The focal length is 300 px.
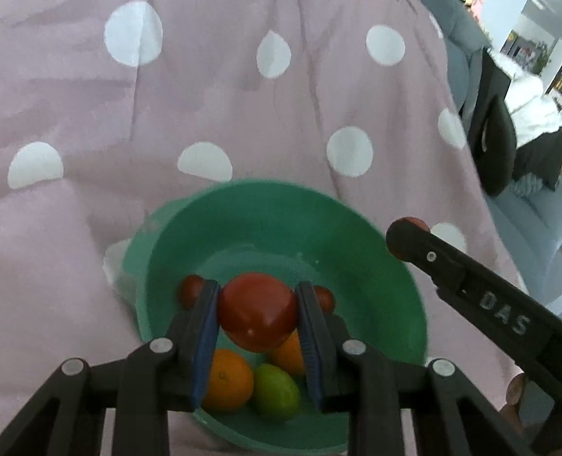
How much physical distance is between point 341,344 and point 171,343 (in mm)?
49

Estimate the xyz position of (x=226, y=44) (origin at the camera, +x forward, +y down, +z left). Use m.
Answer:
(0.306, -0.221, 0.063)

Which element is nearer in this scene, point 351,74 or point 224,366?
point 224,366

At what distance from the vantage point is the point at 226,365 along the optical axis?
173 millimetres

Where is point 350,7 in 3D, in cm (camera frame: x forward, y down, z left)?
(34.9, -32.5, -11.0)

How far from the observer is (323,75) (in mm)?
381

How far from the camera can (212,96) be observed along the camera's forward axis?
0.345 meters

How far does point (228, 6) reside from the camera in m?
0.270

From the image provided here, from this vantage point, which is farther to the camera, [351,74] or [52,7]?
[351,74]

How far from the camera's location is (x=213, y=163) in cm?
35.5

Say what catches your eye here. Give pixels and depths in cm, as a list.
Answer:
- green bowl [274,196]: 25.2 cm
- red tomato [255,317]: 10.3 cm

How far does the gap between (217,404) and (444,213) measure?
382mm

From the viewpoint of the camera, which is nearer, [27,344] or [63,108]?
[27,344]

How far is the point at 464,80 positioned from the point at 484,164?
0.905 ft

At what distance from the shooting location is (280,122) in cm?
39.0

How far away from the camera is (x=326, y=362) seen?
0.076 meters

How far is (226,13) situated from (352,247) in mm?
291

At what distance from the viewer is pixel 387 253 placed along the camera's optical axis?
24.6 cm
